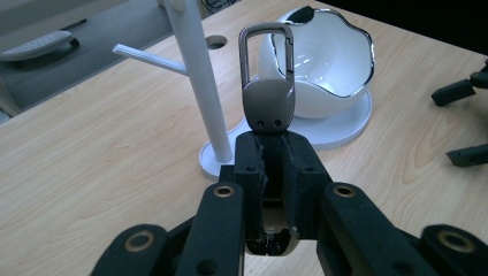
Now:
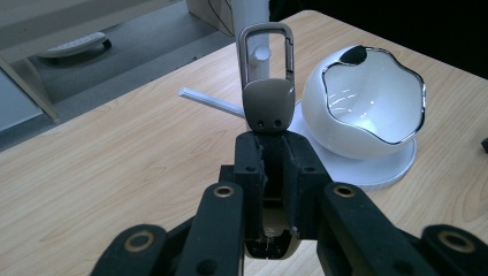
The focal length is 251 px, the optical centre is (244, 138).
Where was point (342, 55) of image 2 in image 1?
[289, 16]
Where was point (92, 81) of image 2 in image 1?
[62, 82]
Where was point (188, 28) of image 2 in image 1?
[158, 21]
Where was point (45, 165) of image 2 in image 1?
[1, 156]
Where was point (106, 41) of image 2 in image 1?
[73, 40]
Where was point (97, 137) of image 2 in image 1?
[56, 124]
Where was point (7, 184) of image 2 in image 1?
out of view
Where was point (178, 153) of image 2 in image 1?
[141, 132]
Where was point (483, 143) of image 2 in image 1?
[434, 96]
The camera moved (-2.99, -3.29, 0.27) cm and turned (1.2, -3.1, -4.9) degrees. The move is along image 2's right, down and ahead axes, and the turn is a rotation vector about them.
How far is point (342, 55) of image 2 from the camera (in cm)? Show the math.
Same point in image 1: (289, 16)
Lens distortion: small
Without the rotation = (289, 16) rotated by (-1.2, 3.1, 4.9) degrees = (313, 26)
Disparity in x = 313 - 342 = -29 px
Pixels from centre = 313 - 244 = 69 px
Depth = (focal length × move right - pixels from centre × move ahead) / disparity = (251 × (-2.99) - 69 × 0.27) / (-29) = (-750.49 - 18.63) / (-29) = -769.12 / (-29) = 26.5 cm
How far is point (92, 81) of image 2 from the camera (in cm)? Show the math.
Same point in image 1: (62, 82)
Lens distortion: small
Without the rotation = (62, 82) rotated by (-1.2, 3.1, 4.9) degrees = (88, 75)
Disparity in y = 75 - 81 = -6 px, too small to triangulate
Estimated depth ≈ 148.7 cm
